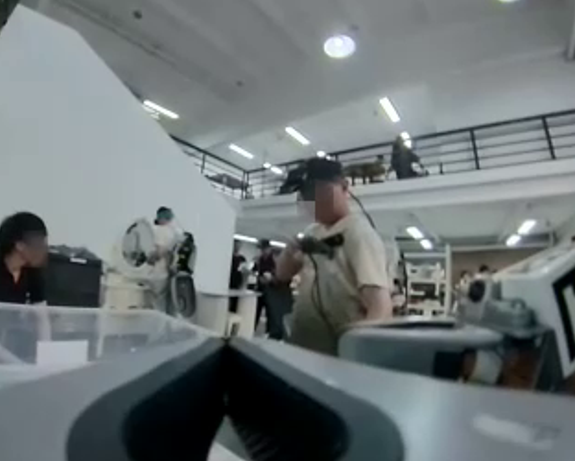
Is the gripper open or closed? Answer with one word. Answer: Closed
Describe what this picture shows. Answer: A person in a light T-shirt and dark cap stands in a large white indoor workspace with other people around, an upper level with a railing, and dark gripper jaws in the foreground.
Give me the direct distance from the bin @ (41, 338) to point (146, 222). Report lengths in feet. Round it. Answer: Roughly 9 ft
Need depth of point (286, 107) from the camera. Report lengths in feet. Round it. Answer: Roughly 22 ft
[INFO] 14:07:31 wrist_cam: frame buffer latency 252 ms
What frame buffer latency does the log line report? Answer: 252 ms
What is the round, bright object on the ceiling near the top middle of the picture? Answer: It is a round ceiling light.
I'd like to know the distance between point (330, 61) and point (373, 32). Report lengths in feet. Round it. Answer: Roughly 4 ft
